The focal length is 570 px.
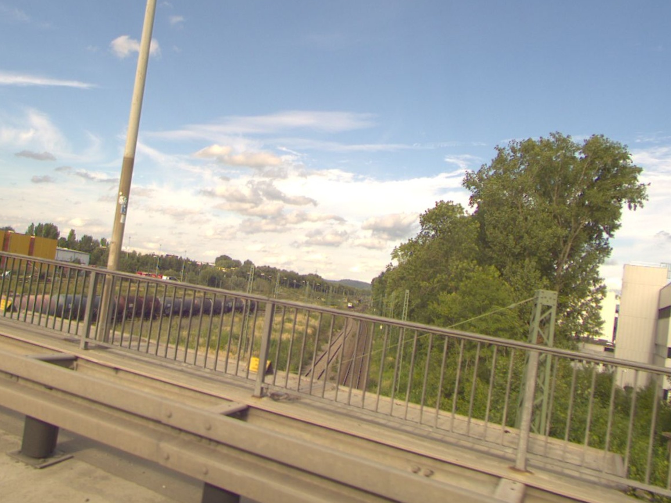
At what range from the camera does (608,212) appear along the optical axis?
84.1 m

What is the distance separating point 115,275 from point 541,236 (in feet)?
264

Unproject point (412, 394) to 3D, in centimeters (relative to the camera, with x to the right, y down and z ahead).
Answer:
(771, 1405, 5963)

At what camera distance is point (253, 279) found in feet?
209

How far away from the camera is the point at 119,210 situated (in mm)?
7082

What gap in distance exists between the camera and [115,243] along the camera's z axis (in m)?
7.01

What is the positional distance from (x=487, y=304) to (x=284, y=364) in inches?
1079

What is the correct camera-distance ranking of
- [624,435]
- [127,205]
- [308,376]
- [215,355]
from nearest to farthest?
[127,205] < [624,435] < [215,355] < [308,376]

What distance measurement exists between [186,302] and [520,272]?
80468 millimetres

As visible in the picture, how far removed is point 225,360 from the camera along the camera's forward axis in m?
61.7

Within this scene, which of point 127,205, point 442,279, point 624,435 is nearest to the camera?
point 127,205

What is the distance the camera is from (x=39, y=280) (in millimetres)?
7022

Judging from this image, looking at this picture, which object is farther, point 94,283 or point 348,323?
point 94,283

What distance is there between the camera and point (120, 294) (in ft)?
21.4

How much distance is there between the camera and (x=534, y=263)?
80.8m

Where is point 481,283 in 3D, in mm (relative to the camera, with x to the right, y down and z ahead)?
(13356, 2895, 55321)

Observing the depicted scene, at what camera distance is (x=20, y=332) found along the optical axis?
7194 millimetres

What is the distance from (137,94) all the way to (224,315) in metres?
3.18

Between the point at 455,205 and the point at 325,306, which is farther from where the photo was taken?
the point at 455,205

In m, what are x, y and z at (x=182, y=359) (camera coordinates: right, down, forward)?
(-14.63, 9.95, 53.41)

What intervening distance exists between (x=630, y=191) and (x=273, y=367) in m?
54.8

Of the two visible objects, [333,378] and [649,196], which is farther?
[649,196]

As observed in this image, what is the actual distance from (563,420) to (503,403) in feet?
7.26
